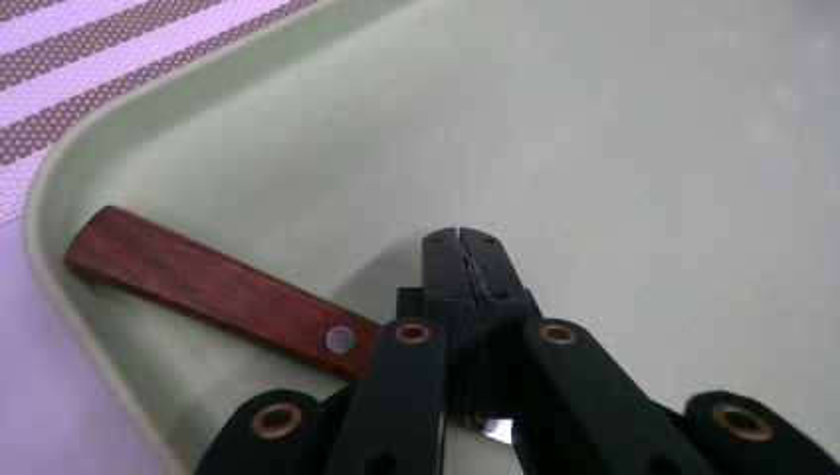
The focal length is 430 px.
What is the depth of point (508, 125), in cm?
14.0
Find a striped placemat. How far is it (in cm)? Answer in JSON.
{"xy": [86, 48], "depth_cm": 12.8}
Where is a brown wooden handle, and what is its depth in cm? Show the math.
Location: (127, 252)
Edges: (210, 323), (235, 261)
Size in the image = √((235 - 210)² + (323 - 261)²) = 67 px
Actual size ≈ 1.5 cm
Depth = focal length × actual size / size in the image = 430 × 1.5 / 67 = 9.6 cm
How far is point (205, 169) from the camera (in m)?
0.117
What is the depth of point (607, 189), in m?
0.137
